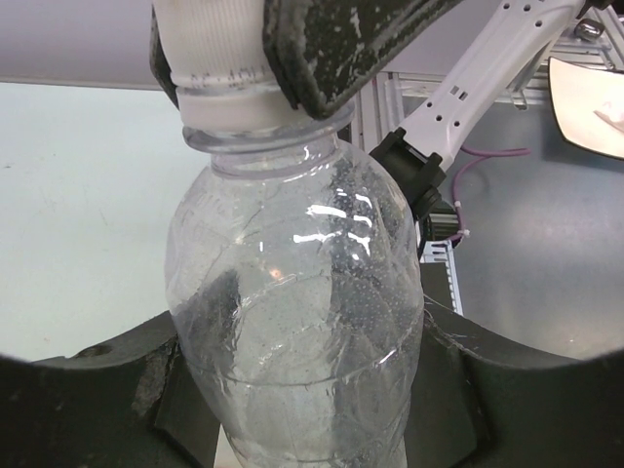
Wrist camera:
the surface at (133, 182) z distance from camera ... 21.0 inches
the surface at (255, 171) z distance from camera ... 2.9 inches
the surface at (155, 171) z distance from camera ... 21.5 inches
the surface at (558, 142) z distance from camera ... 24.5 inches
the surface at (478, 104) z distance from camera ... 14.4 inches
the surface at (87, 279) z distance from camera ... 18.2 inches
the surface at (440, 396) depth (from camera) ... 3.4 inches
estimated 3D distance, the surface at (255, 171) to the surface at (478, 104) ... 14.0 inches
